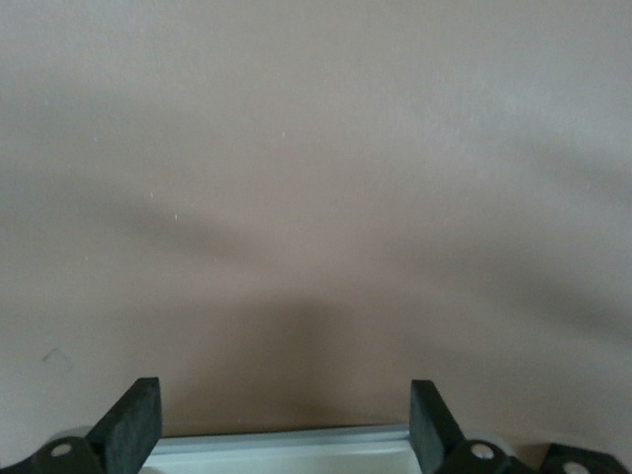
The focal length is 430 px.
measured depth of the spot at (210, 102) ... 32.4 cm
measured depth of the spot at (145, 311) ... 36.4 cm
measured depth of the spot at (448, 137) ... 34.0 cm
measured depth of the spot at (419, 113) ... 33.4 cm
